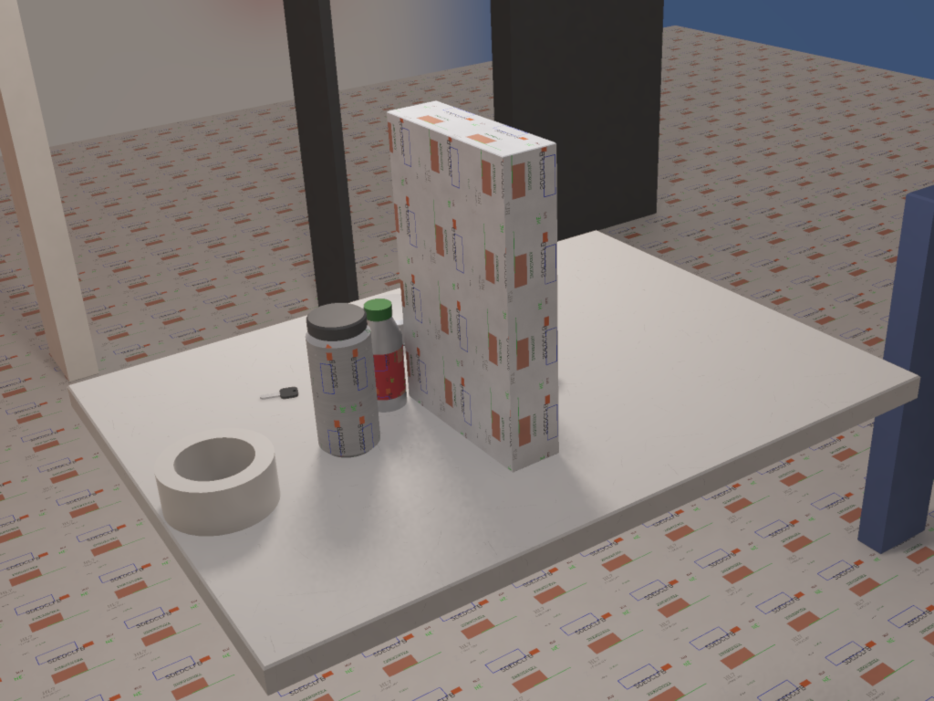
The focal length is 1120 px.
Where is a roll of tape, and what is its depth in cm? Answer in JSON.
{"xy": [223, 496], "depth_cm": 100.6}
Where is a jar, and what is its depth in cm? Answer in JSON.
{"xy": [343, 380], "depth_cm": 108.3}
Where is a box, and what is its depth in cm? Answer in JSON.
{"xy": [479, 277], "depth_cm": 103.6}
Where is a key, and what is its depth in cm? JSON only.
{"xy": [283, 393], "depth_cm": 124.8}
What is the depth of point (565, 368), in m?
1.279
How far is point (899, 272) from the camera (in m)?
2.062
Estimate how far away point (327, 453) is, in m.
1.132
